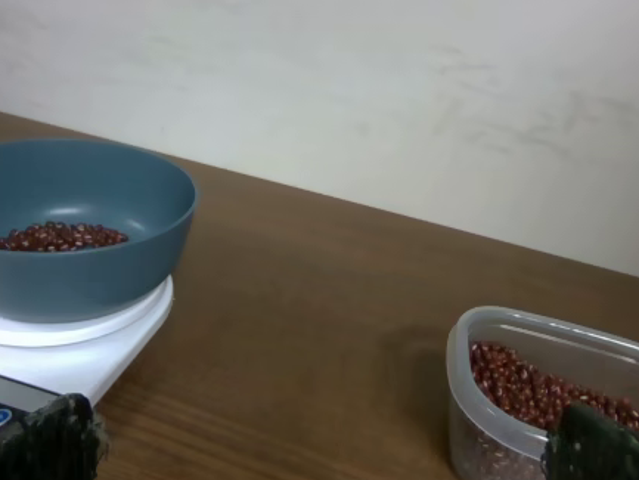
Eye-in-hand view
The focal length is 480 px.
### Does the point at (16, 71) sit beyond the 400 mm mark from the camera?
yes

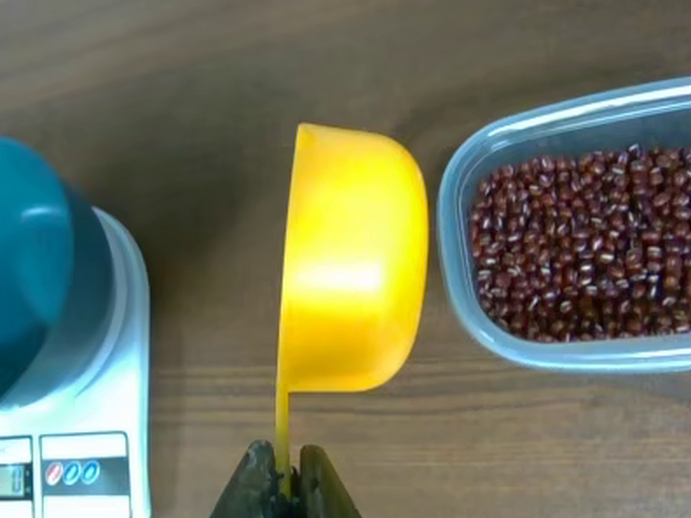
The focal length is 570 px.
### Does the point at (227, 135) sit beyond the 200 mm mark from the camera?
yes

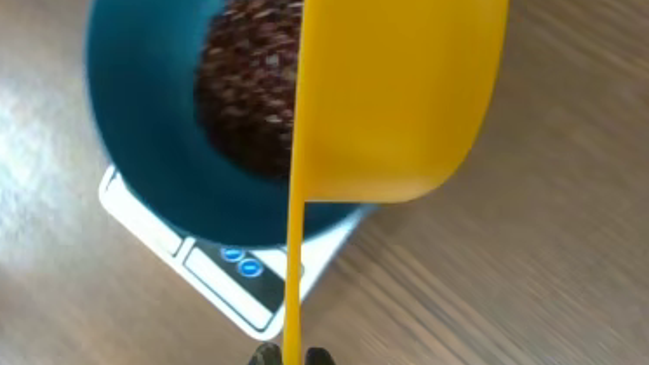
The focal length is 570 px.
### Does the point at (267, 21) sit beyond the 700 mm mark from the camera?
no

